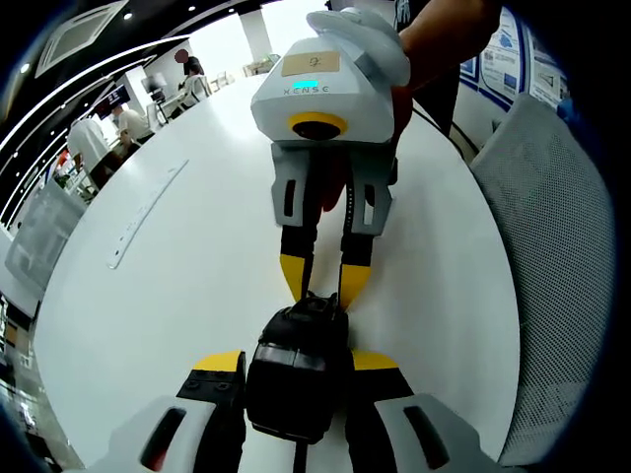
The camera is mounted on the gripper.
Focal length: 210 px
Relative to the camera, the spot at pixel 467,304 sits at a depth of 0.15m.
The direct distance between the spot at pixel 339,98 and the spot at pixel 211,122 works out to 0.68m.
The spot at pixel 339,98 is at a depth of 0.07m.
